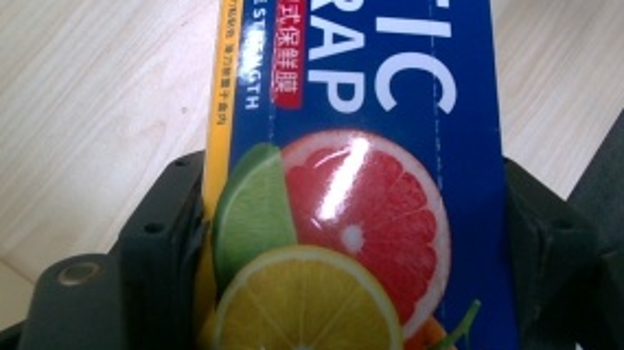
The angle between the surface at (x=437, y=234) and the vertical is 75°.
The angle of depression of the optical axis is 79°.
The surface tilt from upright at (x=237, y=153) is 64°.
